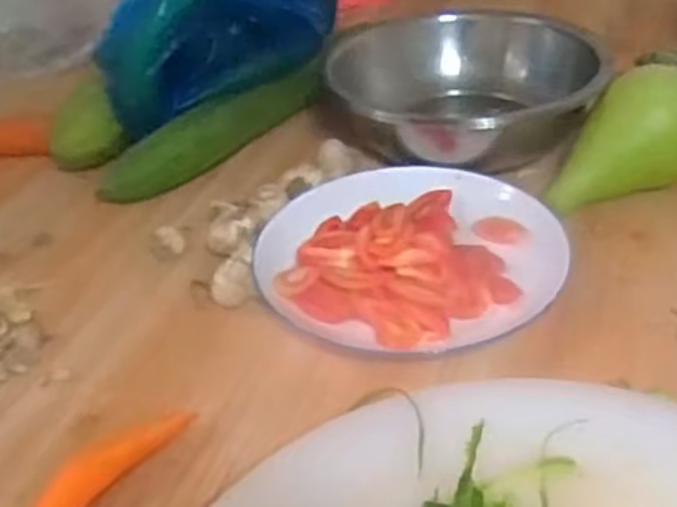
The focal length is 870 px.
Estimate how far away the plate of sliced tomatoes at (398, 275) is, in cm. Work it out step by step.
Opposite edges: (252, 260), (570, 260)
Actual size: about 25.2 cm
Apparent size = 570 - 252 = 318 px
Distance from the camera = focal length * actual size / apparent size = 870 * 25.2 / 318 = 68.9 cm
